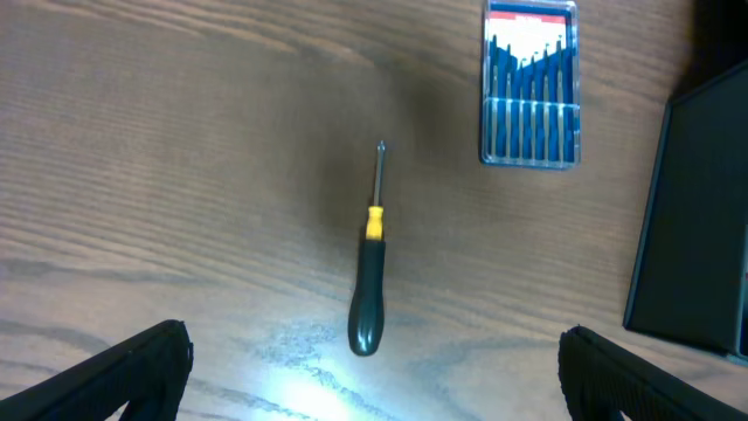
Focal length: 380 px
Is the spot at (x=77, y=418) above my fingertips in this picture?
No.
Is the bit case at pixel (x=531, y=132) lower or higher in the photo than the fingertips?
Higher.
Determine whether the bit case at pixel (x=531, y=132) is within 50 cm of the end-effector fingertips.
Yes.
